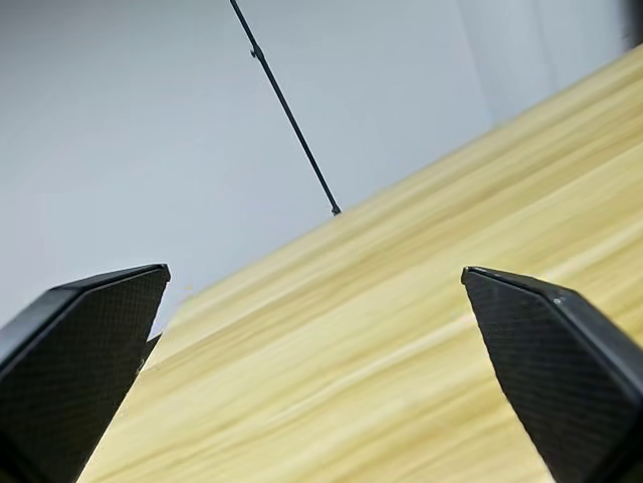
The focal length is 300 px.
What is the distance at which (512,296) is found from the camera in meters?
0.071

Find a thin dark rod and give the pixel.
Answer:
[286, 112]

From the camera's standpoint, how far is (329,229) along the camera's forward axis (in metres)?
0.915

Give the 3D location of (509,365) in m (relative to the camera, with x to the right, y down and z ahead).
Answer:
(0.044, 0.026, 0.073)

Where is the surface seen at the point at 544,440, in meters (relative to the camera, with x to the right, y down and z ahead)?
(0.042, 0.035, 0.059)

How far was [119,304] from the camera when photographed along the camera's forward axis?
2.83 inches

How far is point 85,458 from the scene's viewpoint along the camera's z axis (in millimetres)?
57

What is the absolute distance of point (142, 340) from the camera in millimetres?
81

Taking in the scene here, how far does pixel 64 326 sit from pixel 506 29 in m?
1.429

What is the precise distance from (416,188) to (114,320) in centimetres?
84.9

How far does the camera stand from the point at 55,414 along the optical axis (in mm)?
50

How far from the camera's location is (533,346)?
0.064 meters

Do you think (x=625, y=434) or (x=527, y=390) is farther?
(x=527, y=390)

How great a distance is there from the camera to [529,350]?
6.5 cm

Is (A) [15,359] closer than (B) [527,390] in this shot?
Yes
